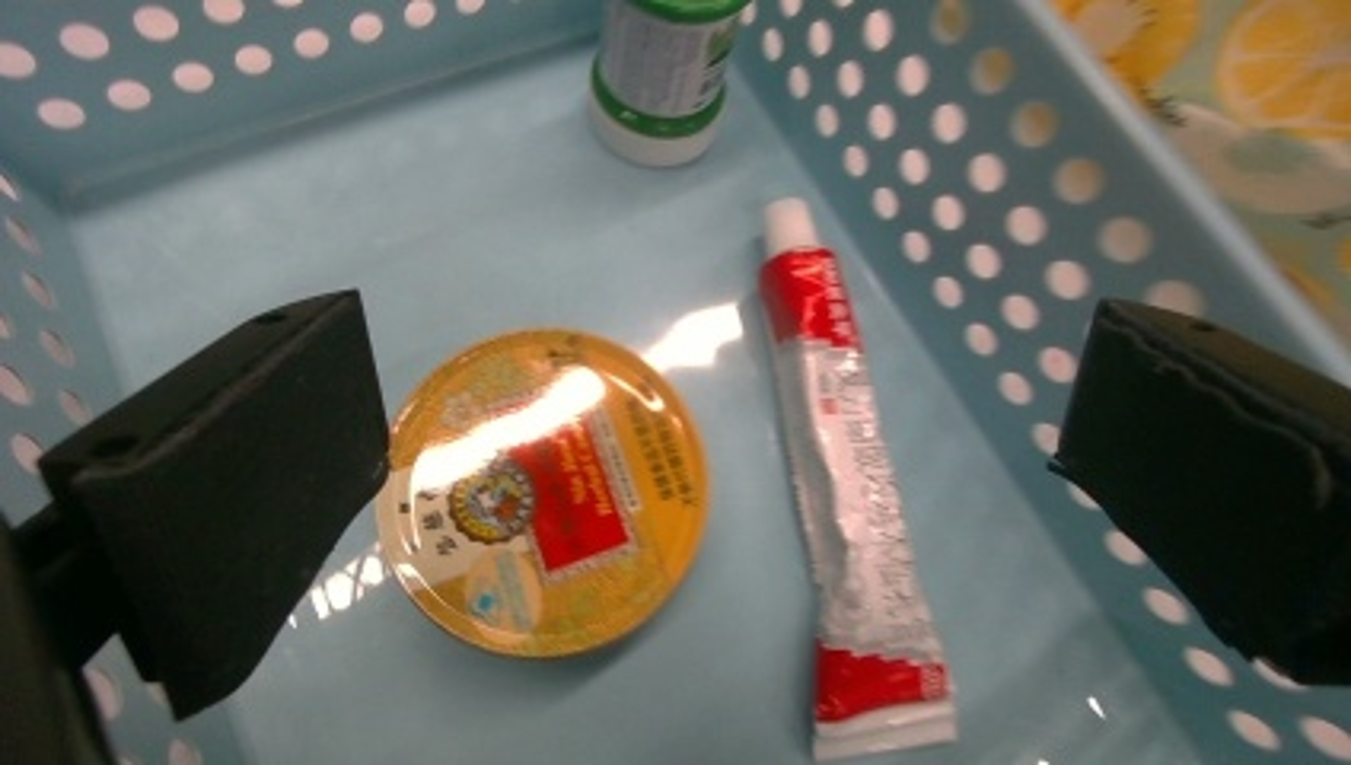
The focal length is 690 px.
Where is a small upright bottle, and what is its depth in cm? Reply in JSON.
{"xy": [664, 81], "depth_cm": 17.8}
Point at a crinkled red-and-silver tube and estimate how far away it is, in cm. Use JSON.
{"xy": [845, 511], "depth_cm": 15.8}
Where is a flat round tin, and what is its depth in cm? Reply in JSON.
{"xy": [543, 486], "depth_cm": 14.4}
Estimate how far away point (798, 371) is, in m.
0.171
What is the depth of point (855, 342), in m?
0.173
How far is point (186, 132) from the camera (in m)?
0.179
